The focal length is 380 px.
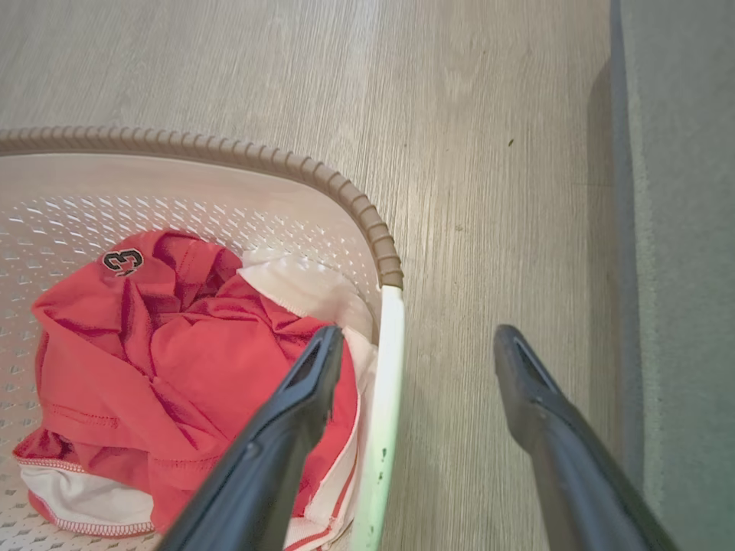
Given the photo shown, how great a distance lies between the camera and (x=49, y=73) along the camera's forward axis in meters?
0.49

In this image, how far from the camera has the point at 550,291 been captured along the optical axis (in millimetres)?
294

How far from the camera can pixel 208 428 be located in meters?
0.24

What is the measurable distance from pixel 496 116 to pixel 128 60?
1.432ft

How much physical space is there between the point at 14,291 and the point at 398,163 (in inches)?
11.87

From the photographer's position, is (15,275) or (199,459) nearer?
(199,459)

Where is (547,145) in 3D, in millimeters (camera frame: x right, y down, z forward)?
(168, -123, 332)

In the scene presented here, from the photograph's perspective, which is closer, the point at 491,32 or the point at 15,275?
the point at 15,275

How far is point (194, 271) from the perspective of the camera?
0.916ft

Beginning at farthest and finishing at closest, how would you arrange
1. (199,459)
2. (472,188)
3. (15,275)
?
(472,188), (15,275), (199,459)

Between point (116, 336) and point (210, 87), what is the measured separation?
299 mm

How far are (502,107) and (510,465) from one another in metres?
0.32

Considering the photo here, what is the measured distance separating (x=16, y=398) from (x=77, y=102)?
1.167ft

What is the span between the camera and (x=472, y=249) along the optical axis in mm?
318

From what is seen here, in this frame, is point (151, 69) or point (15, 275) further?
point (151, 69)

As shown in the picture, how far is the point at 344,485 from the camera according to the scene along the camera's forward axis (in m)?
0.21

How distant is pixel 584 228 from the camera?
30.2 centimetres

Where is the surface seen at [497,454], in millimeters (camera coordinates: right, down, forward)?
(96, 134, 269)

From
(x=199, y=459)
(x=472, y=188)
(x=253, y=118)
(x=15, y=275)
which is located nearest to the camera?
(x=199, y=459)

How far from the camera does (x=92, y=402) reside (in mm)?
244

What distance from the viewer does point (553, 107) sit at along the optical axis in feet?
1.12

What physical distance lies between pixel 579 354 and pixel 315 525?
8.57 inches

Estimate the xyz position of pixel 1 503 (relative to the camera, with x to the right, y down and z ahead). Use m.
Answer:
(-0.233, 0.146, 0.255)
